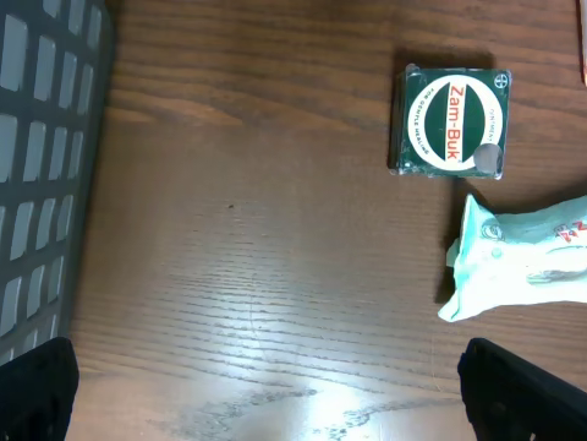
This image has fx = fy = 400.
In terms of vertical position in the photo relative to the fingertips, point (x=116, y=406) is further down.
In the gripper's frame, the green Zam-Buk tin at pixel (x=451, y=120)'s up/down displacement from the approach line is 2.3 cm up.
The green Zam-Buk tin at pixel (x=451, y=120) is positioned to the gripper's right.
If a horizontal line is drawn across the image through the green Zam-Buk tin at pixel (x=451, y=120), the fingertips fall below it.
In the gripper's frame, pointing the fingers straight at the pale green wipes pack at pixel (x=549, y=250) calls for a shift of 16.3 cm right and 4.1 cm down.
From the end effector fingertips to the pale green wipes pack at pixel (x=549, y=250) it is 20.9 cm.
